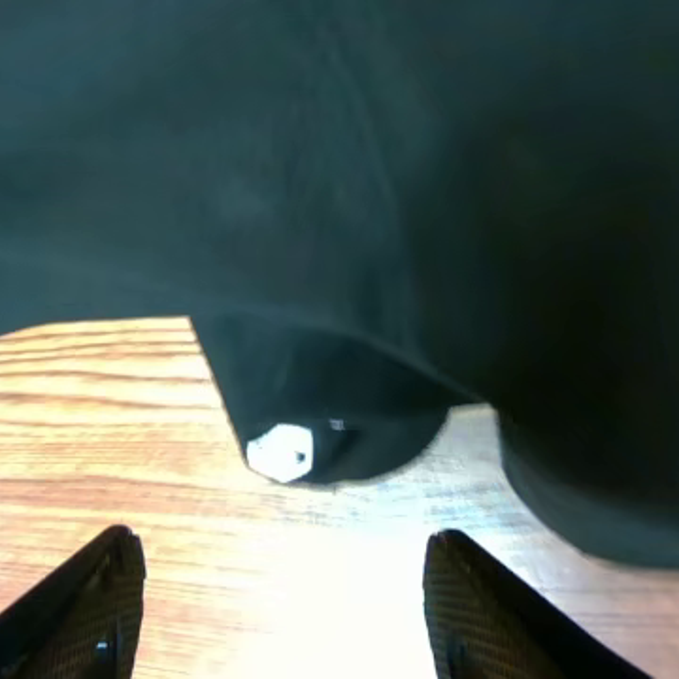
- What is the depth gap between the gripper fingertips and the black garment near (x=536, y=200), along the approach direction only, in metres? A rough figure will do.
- Roughly 0.09 metres.
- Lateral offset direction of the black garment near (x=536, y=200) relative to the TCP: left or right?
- It's right for the black garment near (x=536, y=200).
